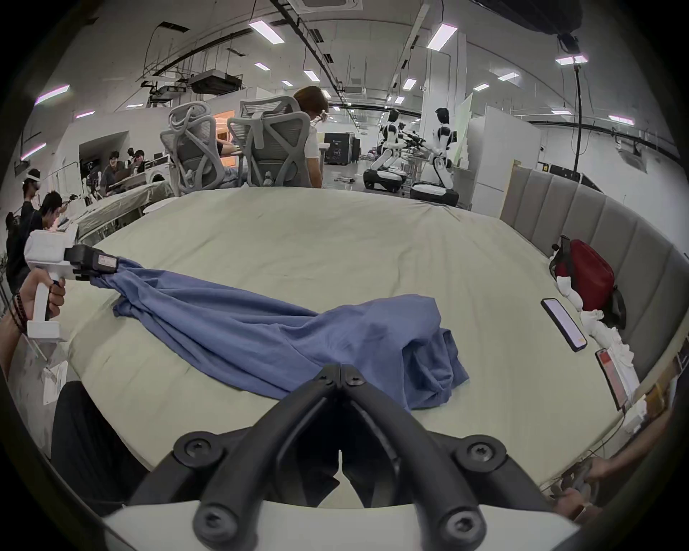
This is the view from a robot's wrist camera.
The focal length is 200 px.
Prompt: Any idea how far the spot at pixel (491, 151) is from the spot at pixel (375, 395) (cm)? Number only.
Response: 334.6

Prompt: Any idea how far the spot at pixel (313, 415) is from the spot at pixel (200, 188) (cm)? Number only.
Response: 174.6

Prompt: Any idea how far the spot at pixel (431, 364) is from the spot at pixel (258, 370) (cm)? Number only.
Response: 18.1

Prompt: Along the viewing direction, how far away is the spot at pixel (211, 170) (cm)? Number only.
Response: 119.9

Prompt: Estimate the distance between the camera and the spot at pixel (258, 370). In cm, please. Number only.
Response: 18.5

